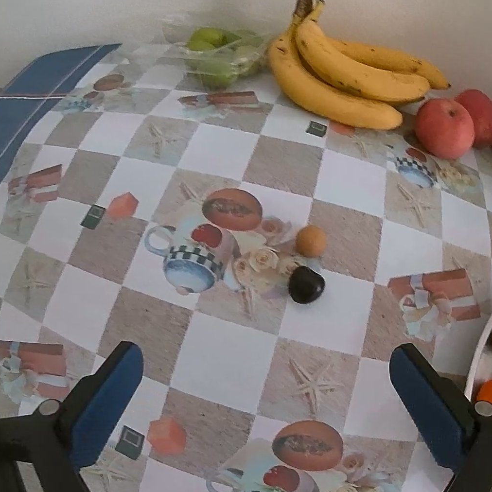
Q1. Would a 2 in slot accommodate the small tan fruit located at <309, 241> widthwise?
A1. Yes.

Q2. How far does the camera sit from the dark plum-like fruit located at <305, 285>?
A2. 21.6 cm.

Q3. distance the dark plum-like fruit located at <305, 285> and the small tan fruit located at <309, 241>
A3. 3.5 cm.

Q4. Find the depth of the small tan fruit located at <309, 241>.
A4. 22.9 cm.

